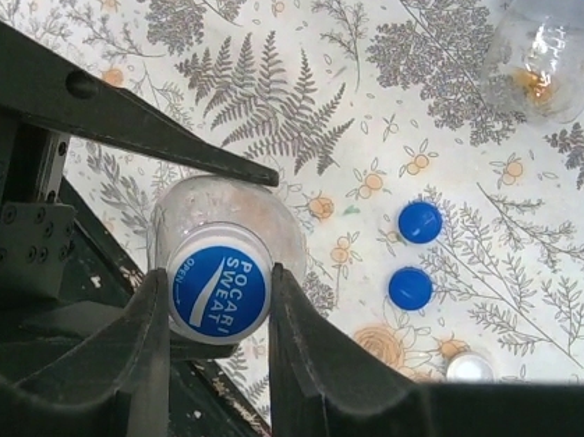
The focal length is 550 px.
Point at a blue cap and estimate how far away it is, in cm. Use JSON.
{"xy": [411, 288], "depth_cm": 38.9}
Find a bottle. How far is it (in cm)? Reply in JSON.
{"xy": [544, 61], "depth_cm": 36.2}
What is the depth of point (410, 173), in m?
0.397
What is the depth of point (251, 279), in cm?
14.4
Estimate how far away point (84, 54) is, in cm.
50.0
